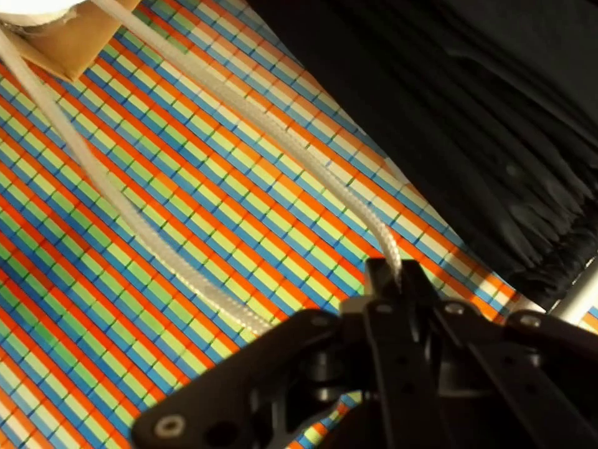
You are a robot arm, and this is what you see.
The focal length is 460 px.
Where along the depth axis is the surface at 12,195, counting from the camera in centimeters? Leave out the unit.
75.0
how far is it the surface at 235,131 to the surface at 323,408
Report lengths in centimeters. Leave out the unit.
64.8
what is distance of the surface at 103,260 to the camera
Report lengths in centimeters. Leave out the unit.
70.9
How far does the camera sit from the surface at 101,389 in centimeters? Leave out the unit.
66.7
